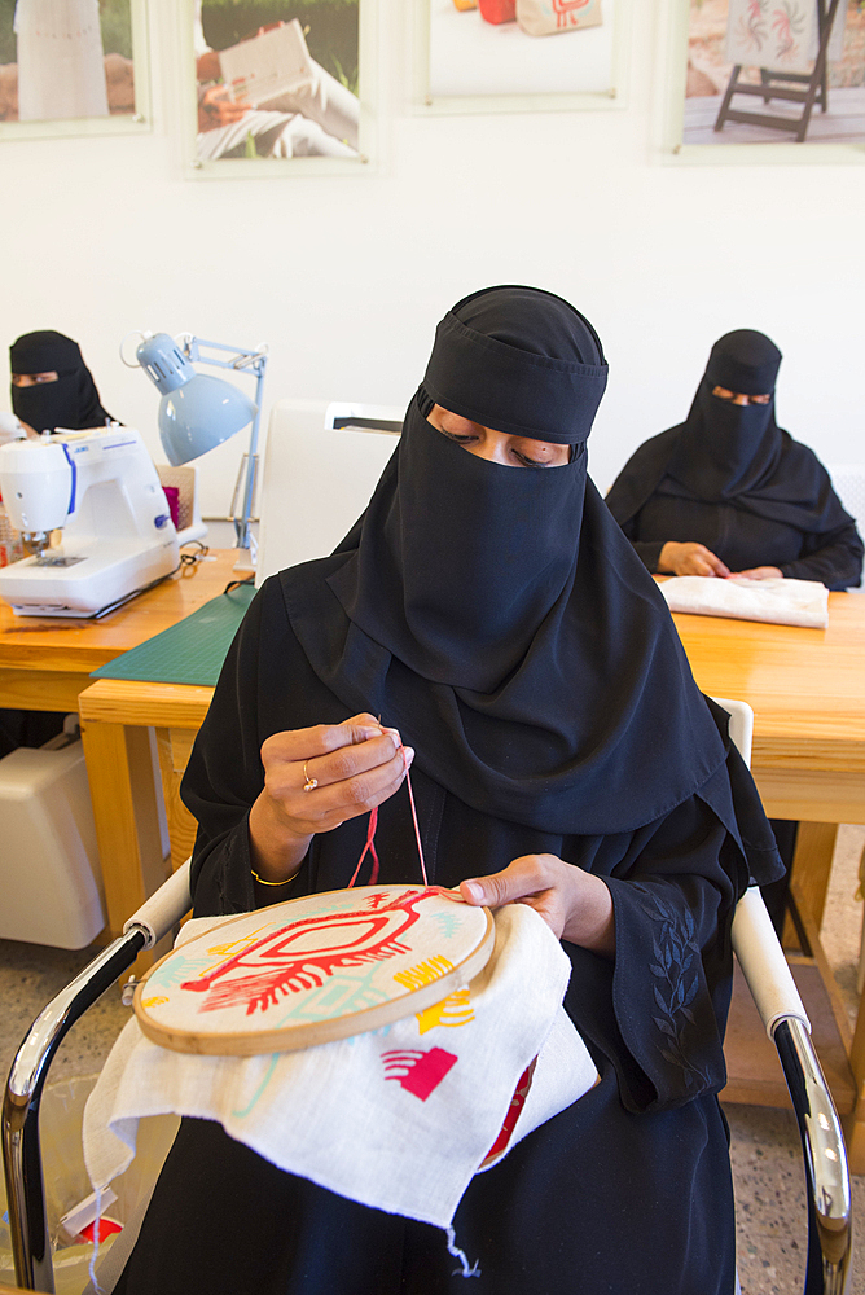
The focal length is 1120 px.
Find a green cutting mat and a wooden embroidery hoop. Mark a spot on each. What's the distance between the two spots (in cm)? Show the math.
Green cutting mat: pixel (187, 645), depth: about 182.9 cm
Wooden embroidery hoop: pixel (328, 1026), depth: about 81.0 cm
Offset in the image plane: about 42.9 cm
Depth offset = 182.9 - 81.0 = 101.9 cm
Straight-line distance = sqrt(offset in the image plane^2 + depth offset^2) = sqrt(42.9^2 + 101.9^2) = 110.6 cm
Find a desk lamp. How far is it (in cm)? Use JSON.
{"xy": [206, 408], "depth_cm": 197.2}
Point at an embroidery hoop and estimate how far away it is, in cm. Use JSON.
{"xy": [312, 969], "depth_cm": 88.9}
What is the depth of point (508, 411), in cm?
120.4
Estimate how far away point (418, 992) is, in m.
0.83
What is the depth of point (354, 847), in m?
1.23
